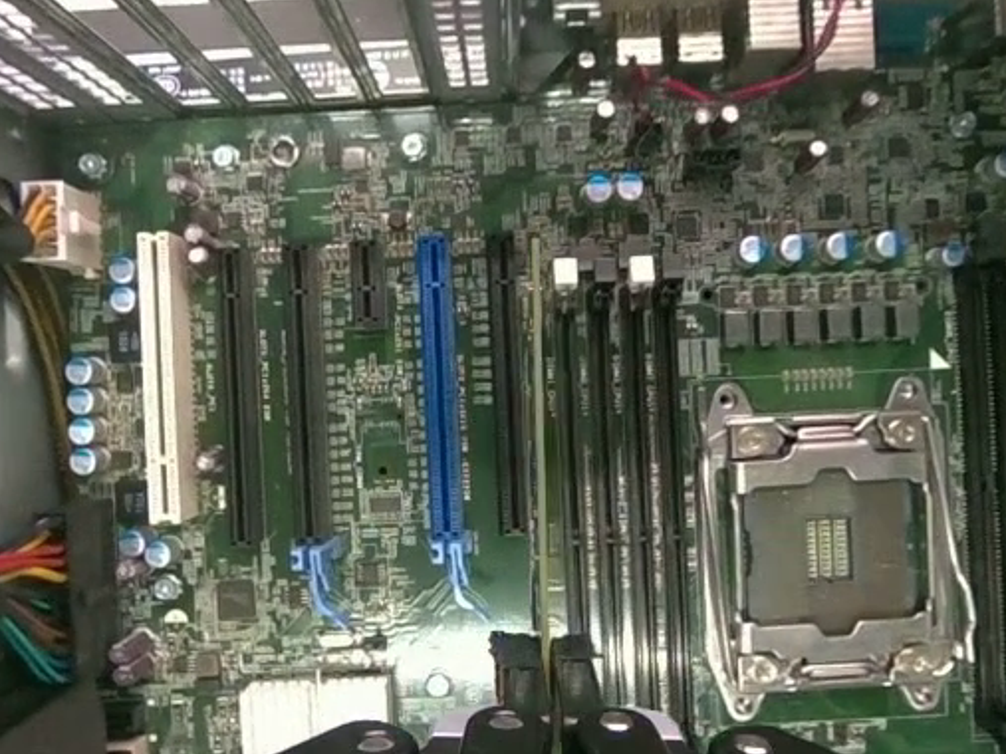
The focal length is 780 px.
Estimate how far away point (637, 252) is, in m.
0.236
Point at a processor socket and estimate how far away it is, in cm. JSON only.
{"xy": [836, 588], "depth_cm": 23.7}
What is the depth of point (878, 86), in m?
0.242
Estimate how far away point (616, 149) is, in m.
0.242
